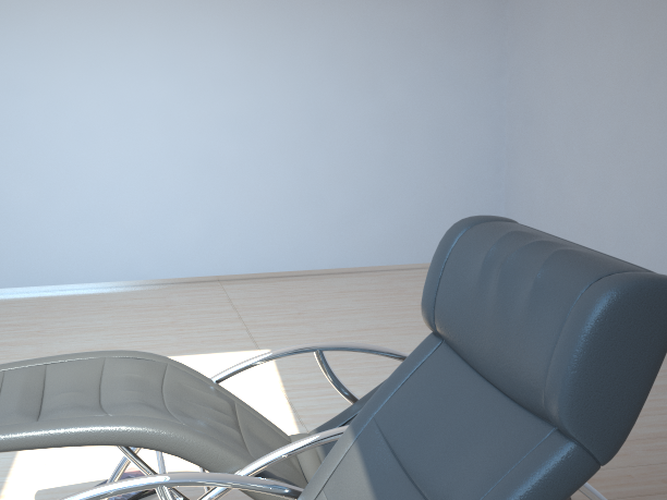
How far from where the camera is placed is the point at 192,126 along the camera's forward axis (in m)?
7.10

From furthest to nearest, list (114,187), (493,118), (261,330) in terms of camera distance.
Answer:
(493,118), (114,187), (261,330)

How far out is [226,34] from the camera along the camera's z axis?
704 centimetres

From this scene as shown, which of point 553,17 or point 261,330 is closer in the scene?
point 261,330

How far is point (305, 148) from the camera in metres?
7.34

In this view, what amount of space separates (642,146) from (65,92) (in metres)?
3.91

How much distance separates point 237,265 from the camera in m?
7.37

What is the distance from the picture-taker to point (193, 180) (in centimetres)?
718

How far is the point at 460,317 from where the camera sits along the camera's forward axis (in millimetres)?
2090

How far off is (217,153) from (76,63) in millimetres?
1196

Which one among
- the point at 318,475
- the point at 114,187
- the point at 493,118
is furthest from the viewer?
the point at 493,118

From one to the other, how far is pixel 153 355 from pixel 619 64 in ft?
13.2

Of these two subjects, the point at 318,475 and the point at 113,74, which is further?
the point at 113,74

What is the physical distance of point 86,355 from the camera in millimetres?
3014

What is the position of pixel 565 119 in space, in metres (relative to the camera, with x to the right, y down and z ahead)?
(1.58, -0.90, 6.73)

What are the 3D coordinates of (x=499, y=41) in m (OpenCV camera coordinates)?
(1.28, -1.61, 7.55)

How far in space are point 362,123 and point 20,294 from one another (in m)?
2.86

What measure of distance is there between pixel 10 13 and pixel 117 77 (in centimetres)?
85

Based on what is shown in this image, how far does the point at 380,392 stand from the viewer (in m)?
2.24

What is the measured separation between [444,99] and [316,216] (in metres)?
1.34

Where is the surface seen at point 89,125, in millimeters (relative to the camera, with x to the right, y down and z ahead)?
(-1765, -901, 6925)

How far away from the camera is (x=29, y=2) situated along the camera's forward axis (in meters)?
6.68

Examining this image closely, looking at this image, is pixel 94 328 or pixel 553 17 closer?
pixel 94 328
